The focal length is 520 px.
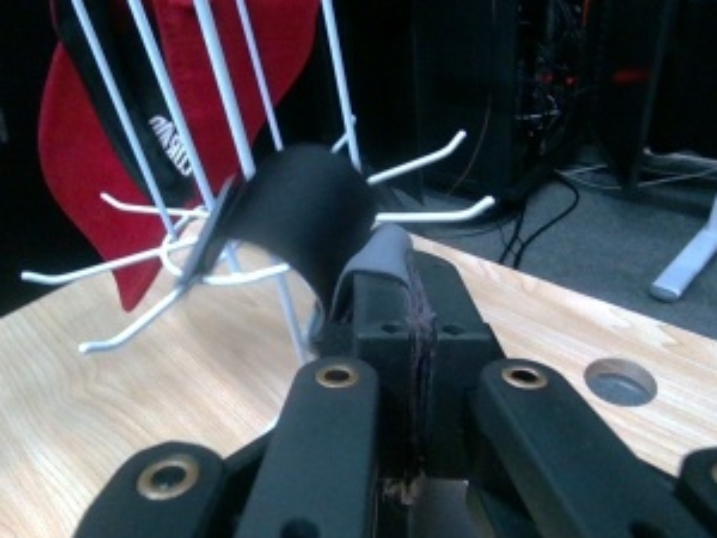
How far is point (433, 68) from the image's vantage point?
65.80 inches

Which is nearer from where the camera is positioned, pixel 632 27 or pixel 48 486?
pixel 48 486

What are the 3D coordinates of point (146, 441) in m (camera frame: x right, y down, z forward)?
(-0.167, 0.136, 0.404)

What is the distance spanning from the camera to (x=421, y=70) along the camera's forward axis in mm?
1708

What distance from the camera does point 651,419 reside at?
361 millimetres

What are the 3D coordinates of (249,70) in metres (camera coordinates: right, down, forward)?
(-0.055, -0.101, 0.263)

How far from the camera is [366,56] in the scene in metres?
1.555

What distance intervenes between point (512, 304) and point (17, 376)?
473mm

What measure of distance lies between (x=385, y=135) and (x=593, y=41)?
2.733 feet

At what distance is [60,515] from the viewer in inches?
14.12

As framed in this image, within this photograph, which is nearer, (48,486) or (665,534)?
(665,534)

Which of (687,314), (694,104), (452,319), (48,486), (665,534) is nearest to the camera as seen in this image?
(665,534)

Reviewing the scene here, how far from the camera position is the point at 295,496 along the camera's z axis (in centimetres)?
5.1

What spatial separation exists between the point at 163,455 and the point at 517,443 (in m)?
0.041

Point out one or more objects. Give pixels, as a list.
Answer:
- visor (309,211)

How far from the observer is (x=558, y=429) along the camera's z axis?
0.062 metres

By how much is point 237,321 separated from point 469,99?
4.470 feet

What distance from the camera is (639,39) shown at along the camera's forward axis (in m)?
1.466
